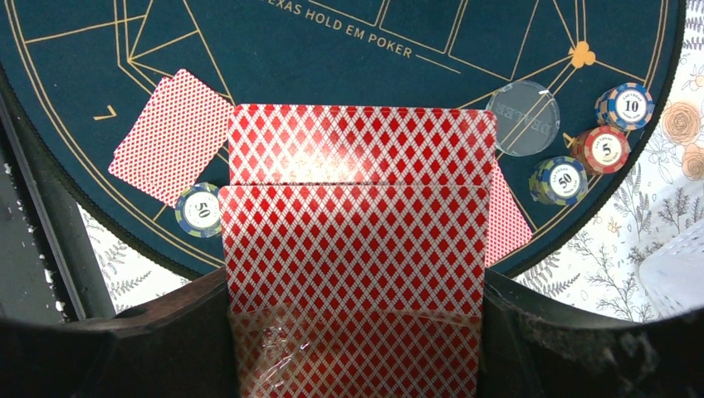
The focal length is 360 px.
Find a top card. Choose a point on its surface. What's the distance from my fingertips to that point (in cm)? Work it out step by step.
Where the fingertips would meet: pixel (353, 247), depth: about 14.9 cm
Top card: pixel (299, 144), depth: about 8.4 cm
Ahead = object depth - fingertip depth = 8.4 - 14.9 = -6.5 cm
Right of the fingertips: about -1.2 cm
Down from the fingertips: about -3.2 cm
Straight-line distance = sqrt(ahead^2 + right^2 + down^2) = sqrt((-6.5)^2 + (-1.2)^2 + (-3.2)^2) = 7.3 cm
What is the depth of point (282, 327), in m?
0.089
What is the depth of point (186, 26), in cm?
28.6
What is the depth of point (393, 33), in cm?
30.0
